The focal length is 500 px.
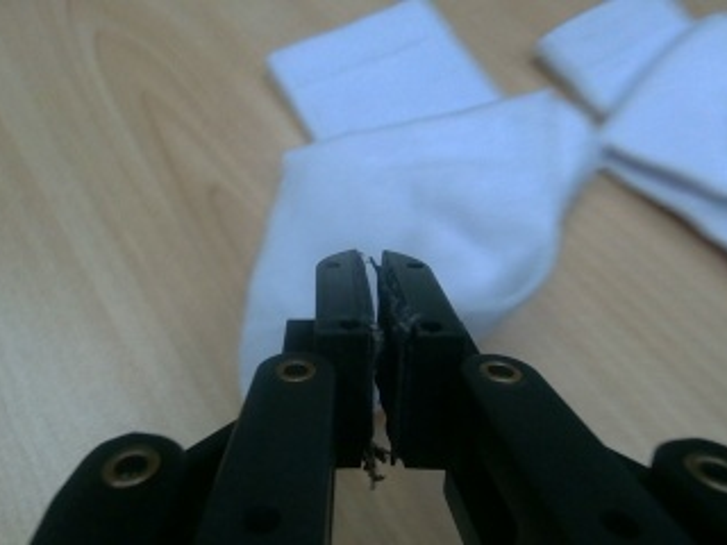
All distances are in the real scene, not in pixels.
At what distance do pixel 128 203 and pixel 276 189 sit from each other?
0.047 m

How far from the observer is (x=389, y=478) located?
0.405ft

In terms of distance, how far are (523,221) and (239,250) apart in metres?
0.081

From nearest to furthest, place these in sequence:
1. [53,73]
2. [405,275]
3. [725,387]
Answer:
[405,275], [725,387], [53,73]

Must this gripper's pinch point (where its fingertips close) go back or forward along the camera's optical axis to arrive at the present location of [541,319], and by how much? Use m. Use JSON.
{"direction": "forward", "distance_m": 0.038}

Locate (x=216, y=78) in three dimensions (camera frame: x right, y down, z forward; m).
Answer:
(-0.054, -0.072, 0.178)

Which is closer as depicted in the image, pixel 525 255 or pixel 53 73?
pixel 525 255

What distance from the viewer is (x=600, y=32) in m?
0.196

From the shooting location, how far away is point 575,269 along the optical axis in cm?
16.0

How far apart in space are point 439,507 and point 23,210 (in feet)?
0.488

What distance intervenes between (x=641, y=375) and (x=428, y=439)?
96 millimetres

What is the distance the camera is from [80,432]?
12.0cm

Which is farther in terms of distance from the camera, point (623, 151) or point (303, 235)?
point (623, 151)

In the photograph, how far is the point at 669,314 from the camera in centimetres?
15.7

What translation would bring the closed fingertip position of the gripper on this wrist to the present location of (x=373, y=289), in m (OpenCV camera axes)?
(0.003, -0.003, -0.007)

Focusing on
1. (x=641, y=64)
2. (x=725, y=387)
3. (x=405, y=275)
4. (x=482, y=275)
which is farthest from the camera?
(x=641, y=64)

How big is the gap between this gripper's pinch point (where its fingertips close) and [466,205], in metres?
0.037

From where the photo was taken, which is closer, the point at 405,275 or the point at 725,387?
the point at 405,275

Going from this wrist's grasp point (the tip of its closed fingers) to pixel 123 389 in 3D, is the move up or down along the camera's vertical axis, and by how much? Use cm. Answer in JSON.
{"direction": "down", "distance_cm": 2.5}

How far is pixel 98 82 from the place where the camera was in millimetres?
171

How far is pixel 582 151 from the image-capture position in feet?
0.531

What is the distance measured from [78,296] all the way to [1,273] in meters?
0.025

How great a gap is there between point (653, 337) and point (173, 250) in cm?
14.5

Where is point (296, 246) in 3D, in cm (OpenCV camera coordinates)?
(-1.7, -0.6, 12.1)

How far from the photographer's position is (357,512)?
121mm

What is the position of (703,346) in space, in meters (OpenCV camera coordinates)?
(0.099, 0.022, 0.153)

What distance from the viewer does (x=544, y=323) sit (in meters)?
0.150
